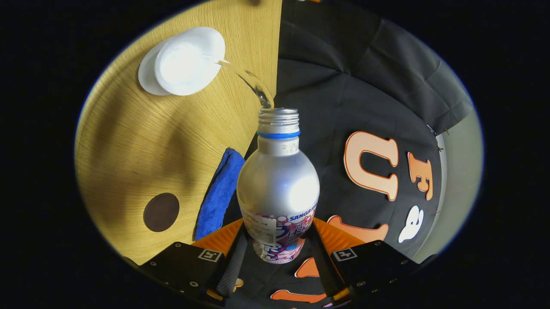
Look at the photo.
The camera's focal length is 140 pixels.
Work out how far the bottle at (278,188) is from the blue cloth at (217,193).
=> My estimate is 8.8 inches.
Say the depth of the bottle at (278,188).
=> Roughly 3.0 inches.
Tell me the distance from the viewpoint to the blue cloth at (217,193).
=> Looks like 10.0 inches.
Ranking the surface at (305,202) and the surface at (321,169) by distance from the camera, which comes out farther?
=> Looks like the surface at (321,169).
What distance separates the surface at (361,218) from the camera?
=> Depth: 14.5 inches.
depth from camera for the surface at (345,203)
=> That's 15.6 inches.
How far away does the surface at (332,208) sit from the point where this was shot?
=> Estimated at 15.7 inches.
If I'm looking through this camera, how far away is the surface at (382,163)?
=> Roughly 17.0 inches.
